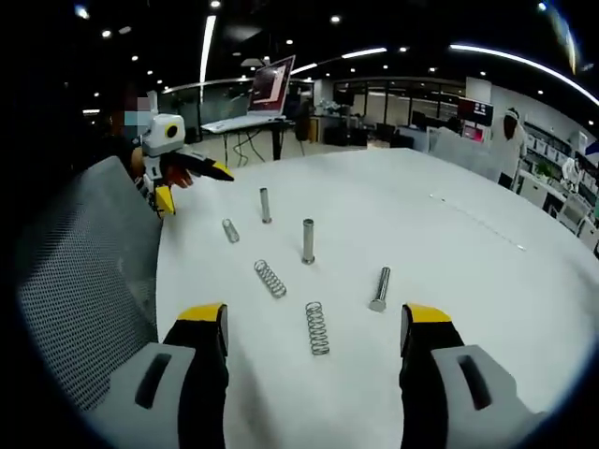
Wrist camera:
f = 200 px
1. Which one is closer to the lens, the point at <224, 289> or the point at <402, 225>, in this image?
the point at <224, 289>
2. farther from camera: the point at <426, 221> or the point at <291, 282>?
the point at <426, 221>
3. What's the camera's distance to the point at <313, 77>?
around 4.231 m
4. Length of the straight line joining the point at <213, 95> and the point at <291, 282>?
around 4.994 m
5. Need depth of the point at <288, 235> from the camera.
around 0.278 m
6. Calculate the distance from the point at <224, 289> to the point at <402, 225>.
around 0.272 m
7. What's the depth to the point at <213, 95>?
around 3.572 m
